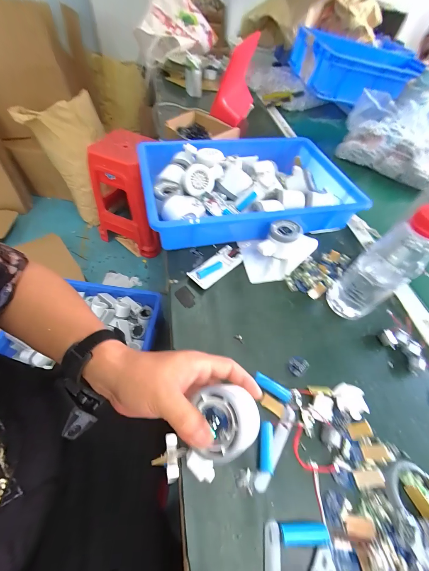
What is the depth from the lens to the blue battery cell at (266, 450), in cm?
27.6
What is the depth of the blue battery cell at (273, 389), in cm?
31.3
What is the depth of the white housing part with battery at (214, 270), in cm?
42.1
